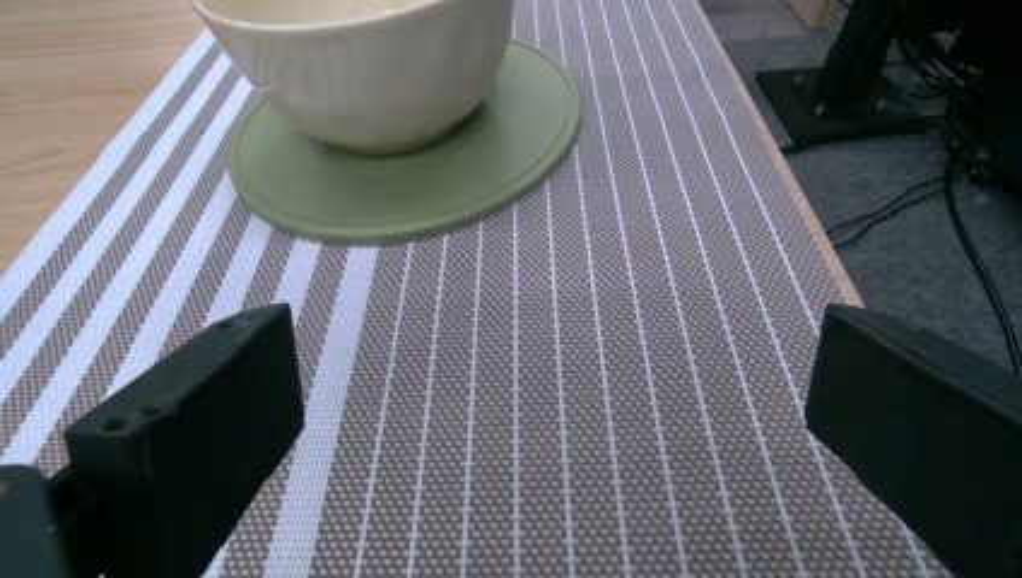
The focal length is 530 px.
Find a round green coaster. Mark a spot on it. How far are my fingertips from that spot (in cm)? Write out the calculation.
Where the fingertips would meet: at (551, 319), depth: about 11.2 cm
Round green coaster: at (398, 181), depth: about 21.0 cm
Forward = object depth - fingertip depth = 21.0 - 11.2 = 9.8 cm
Right of the fingertips: about -5.3 cm
Down from the fingertips: about -4.9 cm
Straight-line distance = sqrt(forward^2 + right^2 + down^2) = sqrt(9.8^2 + (-5.3)^2 + (-4.9)^2) = 12.2 cm
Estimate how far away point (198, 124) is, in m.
0.26
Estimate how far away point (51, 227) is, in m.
0.22
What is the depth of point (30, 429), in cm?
15.9
